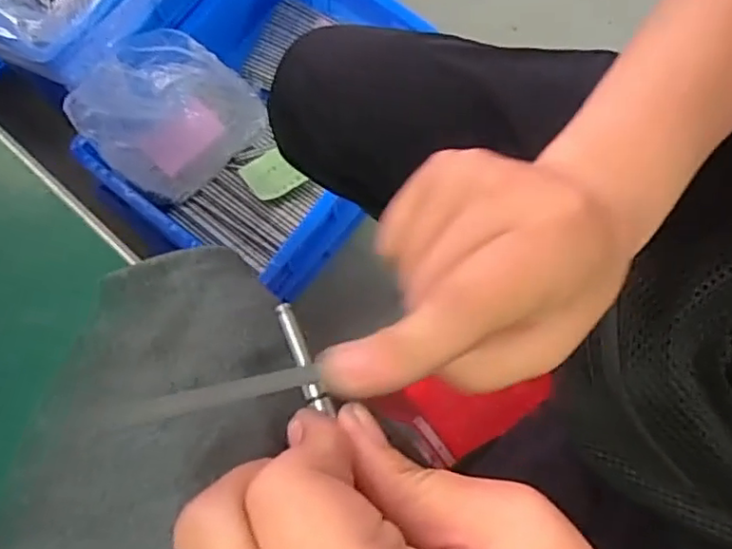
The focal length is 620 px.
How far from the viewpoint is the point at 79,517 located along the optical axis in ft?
0.532

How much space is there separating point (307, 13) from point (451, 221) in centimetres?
75.9

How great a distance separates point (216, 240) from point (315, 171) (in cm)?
28.1

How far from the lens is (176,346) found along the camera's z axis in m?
0.169

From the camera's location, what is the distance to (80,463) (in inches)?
6.51

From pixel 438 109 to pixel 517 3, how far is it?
149.4cm

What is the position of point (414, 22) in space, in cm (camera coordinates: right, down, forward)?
(6.1, -31.4, 77.3)

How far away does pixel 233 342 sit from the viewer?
0.171 meters

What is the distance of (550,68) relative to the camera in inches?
17.55

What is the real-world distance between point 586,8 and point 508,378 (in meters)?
1.859

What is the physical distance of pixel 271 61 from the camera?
0.838 metres

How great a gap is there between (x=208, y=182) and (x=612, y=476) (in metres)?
0.610

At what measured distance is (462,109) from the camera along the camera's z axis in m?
0.465

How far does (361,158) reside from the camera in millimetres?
515

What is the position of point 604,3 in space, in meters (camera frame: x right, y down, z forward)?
(0.675, -0.769, 1.762)

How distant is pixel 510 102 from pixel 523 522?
1.218ft

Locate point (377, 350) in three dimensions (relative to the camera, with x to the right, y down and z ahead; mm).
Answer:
(3, 20, 166)

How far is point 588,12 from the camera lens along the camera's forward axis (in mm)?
1791

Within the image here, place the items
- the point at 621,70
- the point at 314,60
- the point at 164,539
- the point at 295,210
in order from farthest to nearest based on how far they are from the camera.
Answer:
1. the point at 295,210
2. the point at 314,60
3. the point at 621,70
4. the point at 164,539

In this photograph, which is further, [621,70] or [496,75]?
[496,75]

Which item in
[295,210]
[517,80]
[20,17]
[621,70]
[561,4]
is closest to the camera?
[621,70]

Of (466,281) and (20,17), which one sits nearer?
(466,281)
